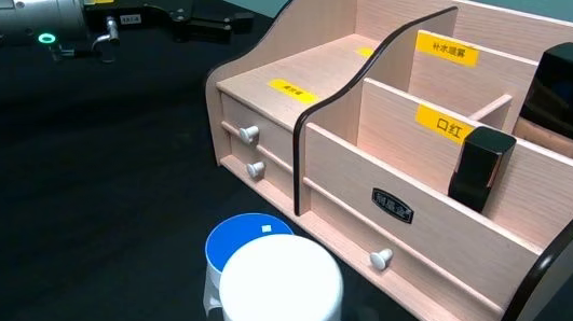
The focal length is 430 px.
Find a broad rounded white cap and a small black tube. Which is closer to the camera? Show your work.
Broad rounded white cap: pixel (282, 309), depth ≈ 11.3 cm
Small black tube: pixel (479, 169), depth ≈ 21.1 cm
Compare the depths: 11.3 < 21.1
Closer to the camera: broad rounded white cap
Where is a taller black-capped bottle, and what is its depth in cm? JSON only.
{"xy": [565, 94], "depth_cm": 22.4}
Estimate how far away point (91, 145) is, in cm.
44.5
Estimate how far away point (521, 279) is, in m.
0.204
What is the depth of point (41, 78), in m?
0.580
